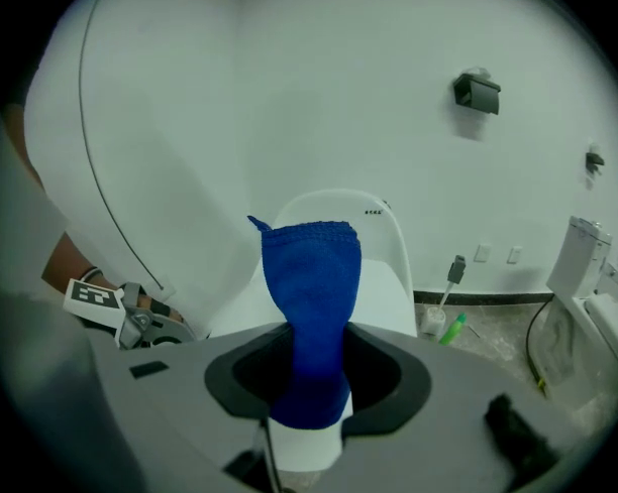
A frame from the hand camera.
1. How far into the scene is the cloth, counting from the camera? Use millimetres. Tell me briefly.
Somewhere near 98 mm.
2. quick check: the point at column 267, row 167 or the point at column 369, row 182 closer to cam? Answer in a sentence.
The point at column 369, row 182 is the nearer one.
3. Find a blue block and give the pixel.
I can't tell, because I don't see any blue block.
